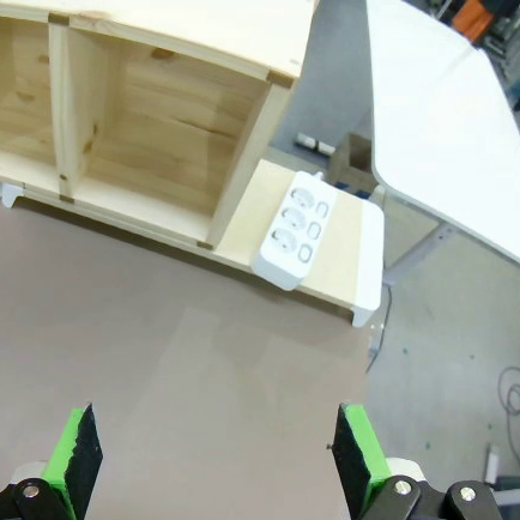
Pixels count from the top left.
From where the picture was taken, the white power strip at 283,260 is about 0.531 metres away.
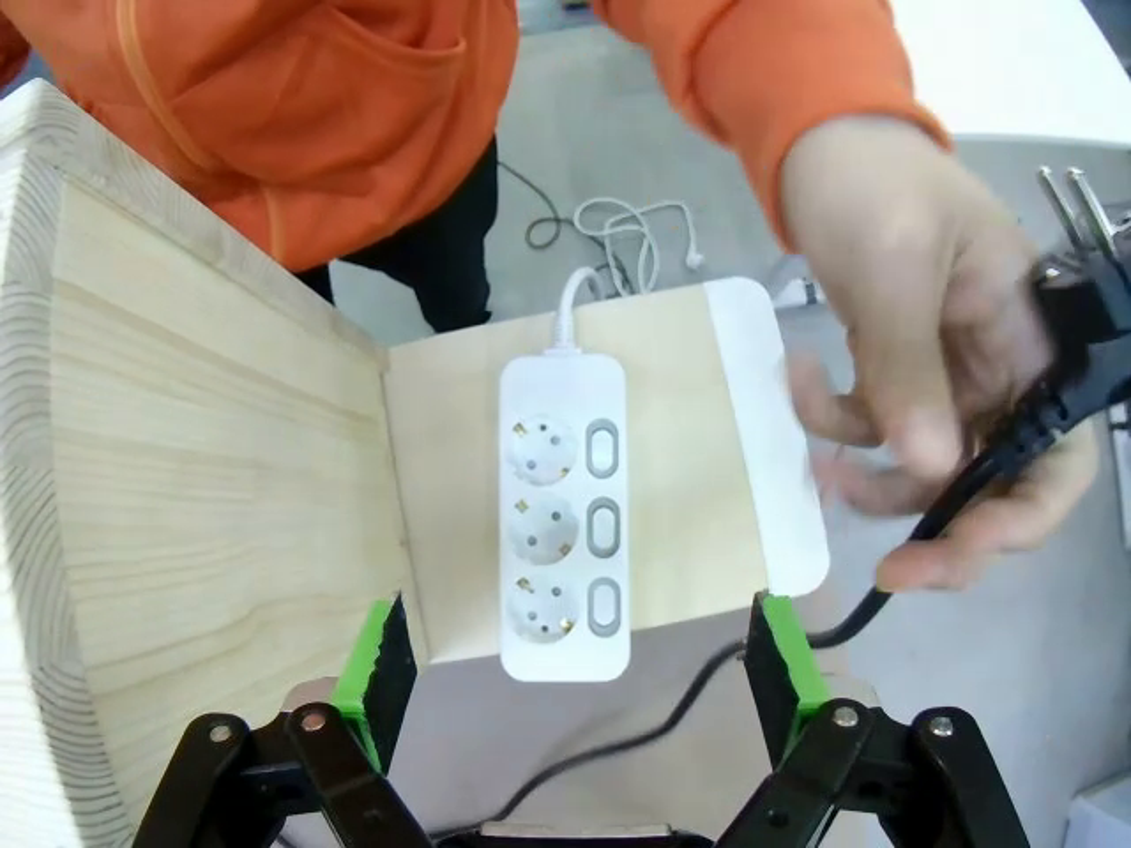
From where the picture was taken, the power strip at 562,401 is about 0.341 metres away.
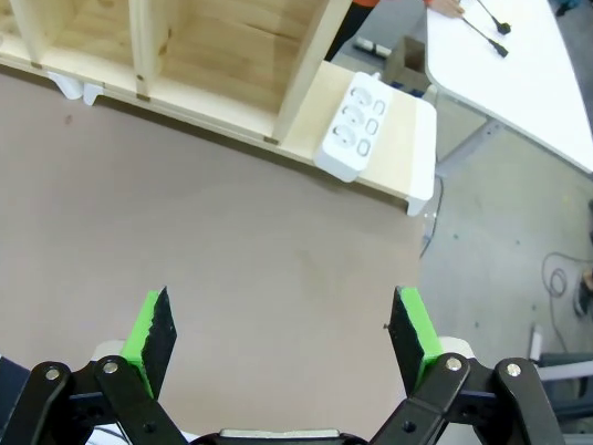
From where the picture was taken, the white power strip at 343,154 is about 0.531 metres away.
